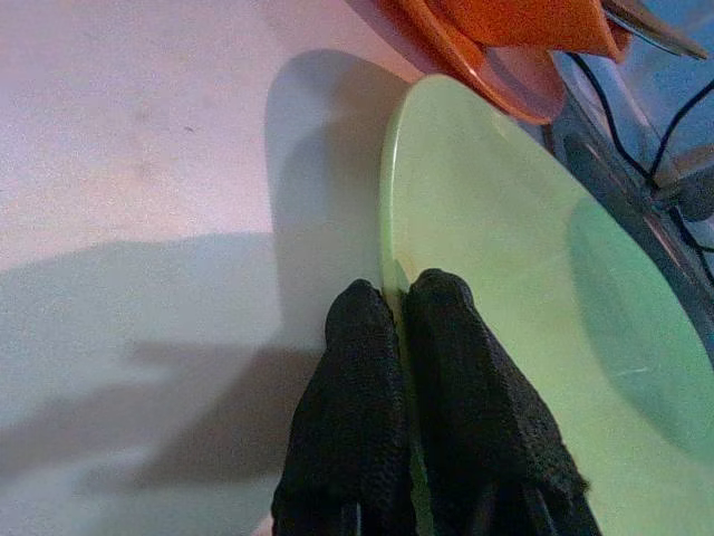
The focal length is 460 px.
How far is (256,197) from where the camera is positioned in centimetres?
10.7

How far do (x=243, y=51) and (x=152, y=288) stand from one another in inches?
2.82

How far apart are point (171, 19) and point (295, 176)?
0.05 metres

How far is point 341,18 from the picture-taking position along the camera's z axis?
15.6 cm

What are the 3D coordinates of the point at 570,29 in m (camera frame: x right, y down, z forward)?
(0.088, -0.100, 0.186)

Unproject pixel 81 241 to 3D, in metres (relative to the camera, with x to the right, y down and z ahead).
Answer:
(-0.049, -0.005, 0.080)

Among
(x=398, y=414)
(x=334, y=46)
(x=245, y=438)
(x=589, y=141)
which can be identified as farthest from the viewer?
(x=589, y=141)

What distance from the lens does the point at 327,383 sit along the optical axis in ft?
0.23

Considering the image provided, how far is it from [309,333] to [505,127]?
0.408ft

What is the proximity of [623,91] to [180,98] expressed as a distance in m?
0.50

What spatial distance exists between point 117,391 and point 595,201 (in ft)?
0.71

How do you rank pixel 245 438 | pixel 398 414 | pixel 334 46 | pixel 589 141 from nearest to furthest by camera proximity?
pixel 398 414 → pixel 245 438 → pixel 334 46 → pixel 589 141

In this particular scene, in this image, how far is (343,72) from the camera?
14.6 centimetres

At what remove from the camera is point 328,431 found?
0.06m

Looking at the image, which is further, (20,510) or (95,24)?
(95,24)

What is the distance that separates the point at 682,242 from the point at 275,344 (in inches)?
25.22

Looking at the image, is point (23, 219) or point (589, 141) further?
point (589, 141)

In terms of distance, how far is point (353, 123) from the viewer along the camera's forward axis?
0.14 metres

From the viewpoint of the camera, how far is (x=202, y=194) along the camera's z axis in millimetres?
98

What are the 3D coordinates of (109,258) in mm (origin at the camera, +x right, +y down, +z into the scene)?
(-45, -2, 82)

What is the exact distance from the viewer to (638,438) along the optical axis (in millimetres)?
186

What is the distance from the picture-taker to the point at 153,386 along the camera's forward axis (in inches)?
3.09
